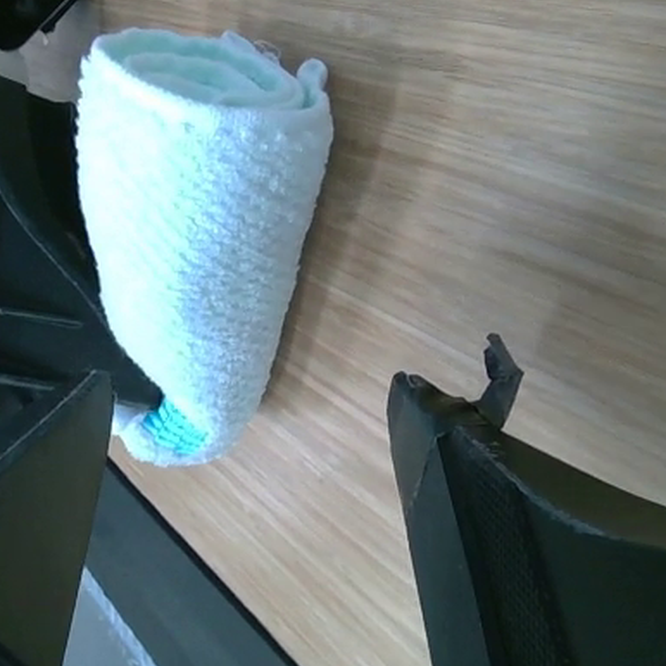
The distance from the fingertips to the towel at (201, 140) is 0.058 meters.
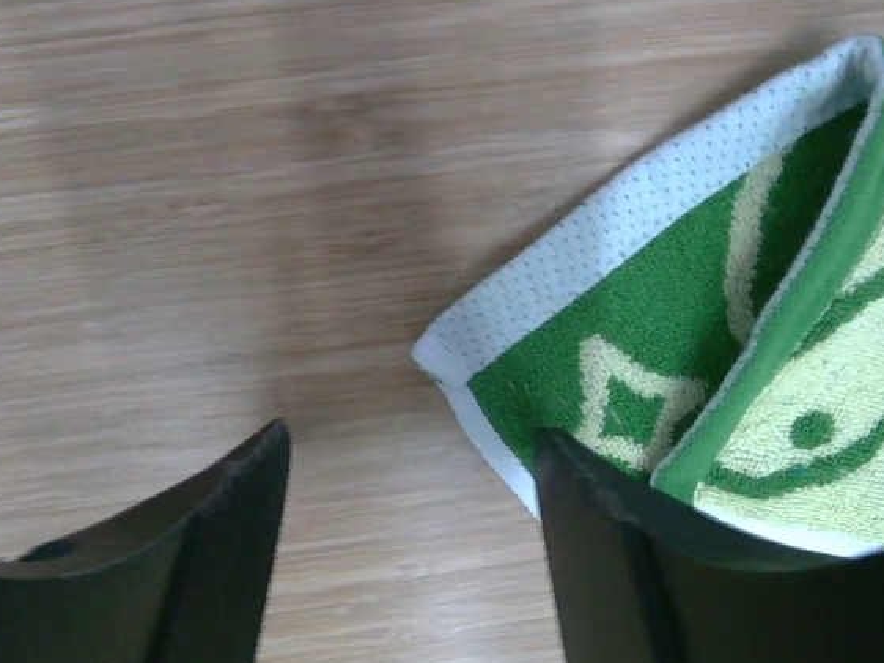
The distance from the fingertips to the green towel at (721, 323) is 0.079 meters.
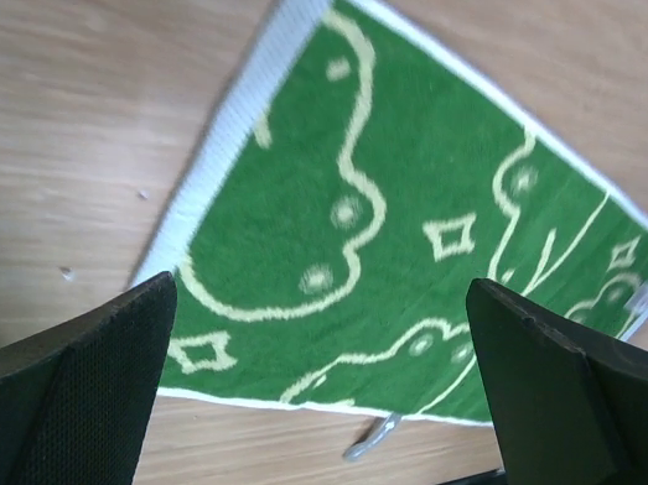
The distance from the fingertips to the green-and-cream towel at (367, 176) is 0.118 meters.
